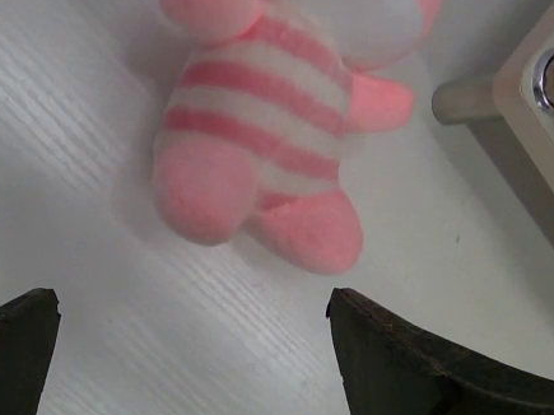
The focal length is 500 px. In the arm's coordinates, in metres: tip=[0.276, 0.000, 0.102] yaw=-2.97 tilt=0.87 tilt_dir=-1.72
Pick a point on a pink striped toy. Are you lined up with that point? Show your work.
Pink striped toy: at (269, 97)
Spot straight below the gripper: (131, 266)
Offset right in the image ≈ 0.036 m
Offset up in the image ≈ 0.067 m
Image right, in the arm's axes = (cos(yaw), sin(yaw)) = (cos(-2.97), sin(-2.97)) = (-0.985, -0.171)
Image up, in the arm's axes = (-sin(yaw), cos(yaw)) = (0.171, -0.985)
Move = offset right * image right + offset up * image up = 0.036 * (-0.985, -0.171) + 0.067 * (0.171, -0.985) = (-0.024, -0.072) m
New position = tip + move = (0.276, 0.000) + (-0.024, -0.072) = (0.252, -0.072) m
Distance to move = sqrt((-0.024)^2 + (-0.072)^2) = 0.076 m
Lined up (within 0.02 m)? 0.076 >= 0.02, so no
